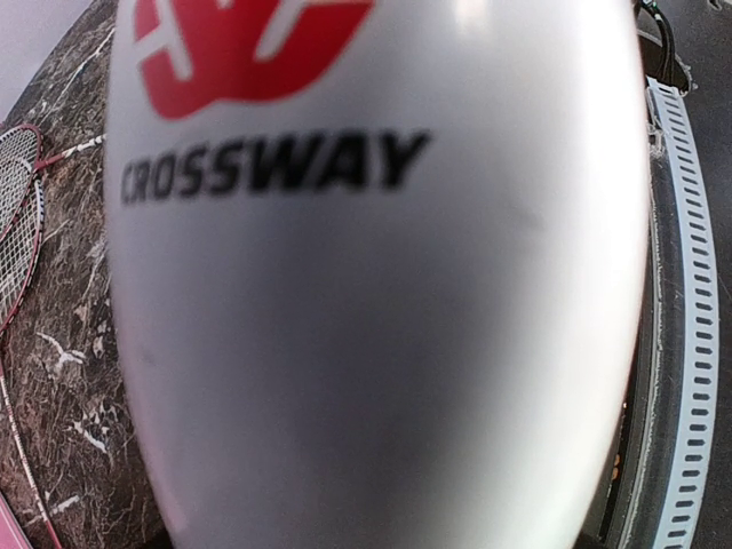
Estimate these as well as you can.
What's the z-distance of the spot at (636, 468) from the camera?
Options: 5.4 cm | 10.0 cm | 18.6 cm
18.6 cm
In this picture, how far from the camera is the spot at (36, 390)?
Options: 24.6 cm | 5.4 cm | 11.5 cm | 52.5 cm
24.6 cm
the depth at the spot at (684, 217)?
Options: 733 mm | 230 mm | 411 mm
230 mm
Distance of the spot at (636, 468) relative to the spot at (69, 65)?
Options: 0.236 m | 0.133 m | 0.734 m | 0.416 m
0.734 m
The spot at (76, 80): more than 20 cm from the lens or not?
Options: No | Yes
Yes
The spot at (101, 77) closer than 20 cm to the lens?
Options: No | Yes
No
